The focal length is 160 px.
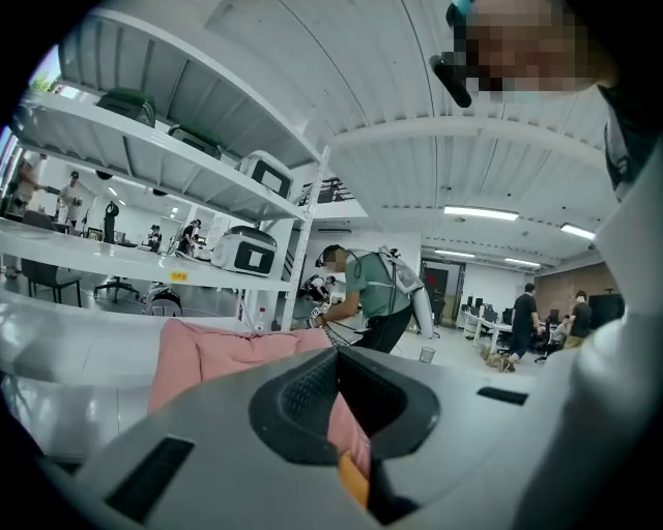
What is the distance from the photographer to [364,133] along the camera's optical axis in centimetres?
148.0

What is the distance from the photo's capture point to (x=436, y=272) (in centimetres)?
515.1

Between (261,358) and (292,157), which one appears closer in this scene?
(261,358)

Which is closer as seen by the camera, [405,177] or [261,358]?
[261,358]

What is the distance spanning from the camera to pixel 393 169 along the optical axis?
2094 millimetres

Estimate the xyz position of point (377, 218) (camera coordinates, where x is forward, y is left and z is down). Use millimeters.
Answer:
(3628, -1082, -1133)

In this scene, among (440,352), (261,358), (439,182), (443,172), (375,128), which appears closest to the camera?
(261,358)

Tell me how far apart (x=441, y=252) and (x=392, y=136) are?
3988 millimetres

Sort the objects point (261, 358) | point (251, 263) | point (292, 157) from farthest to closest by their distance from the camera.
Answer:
point (292, 157), point (251, 263), point (261, 358)

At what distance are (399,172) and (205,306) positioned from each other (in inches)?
146.23

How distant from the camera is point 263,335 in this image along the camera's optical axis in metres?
0.554

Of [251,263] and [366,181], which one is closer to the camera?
[251,263]

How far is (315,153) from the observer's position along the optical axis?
0.867 meters

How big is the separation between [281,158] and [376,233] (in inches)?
150.00

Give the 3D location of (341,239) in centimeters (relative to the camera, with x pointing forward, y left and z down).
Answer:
(479.9, -25.9, -80.5)

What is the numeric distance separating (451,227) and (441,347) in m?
2.830

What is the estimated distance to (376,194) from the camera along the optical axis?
289.5 cm

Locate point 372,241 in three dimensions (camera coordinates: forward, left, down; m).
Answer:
(4.424, -1.143, -0.691)

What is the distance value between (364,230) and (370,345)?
3.961m

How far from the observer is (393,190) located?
8.712 feet

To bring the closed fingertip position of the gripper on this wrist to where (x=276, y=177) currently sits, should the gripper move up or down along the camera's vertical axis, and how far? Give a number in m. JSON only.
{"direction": "up", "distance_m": 0.534}

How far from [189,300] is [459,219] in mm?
4817

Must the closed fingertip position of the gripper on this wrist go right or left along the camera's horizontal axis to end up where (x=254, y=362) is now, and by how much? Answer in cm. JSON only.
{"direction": "left", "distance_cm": 28.4}

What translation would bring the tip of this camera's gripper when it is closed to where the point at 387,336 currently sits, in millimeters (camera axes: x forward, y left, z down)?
(878, -370, 440)

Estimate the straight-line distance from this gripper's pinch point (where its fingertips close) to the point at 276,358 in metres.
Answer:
0.547

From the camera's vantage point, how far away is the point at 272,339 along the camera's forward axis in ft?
1.826

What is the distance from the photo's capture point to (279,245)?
1268mm
